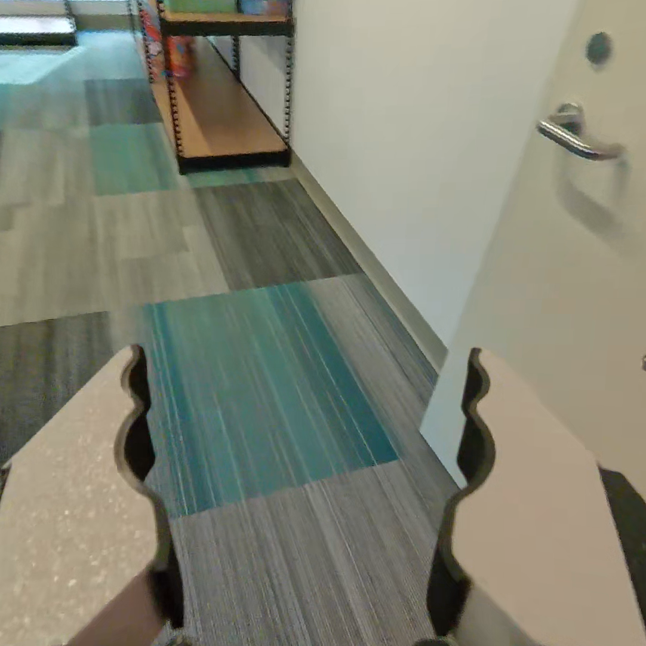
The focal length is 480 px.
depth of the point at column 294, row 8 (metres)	2.461
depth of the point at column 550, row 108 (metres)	0.862
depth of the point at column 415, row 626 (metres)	1.002
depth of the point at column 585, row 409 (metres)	0.885
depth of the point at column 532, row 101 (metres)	1.197
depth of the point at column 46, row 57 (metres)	4.067
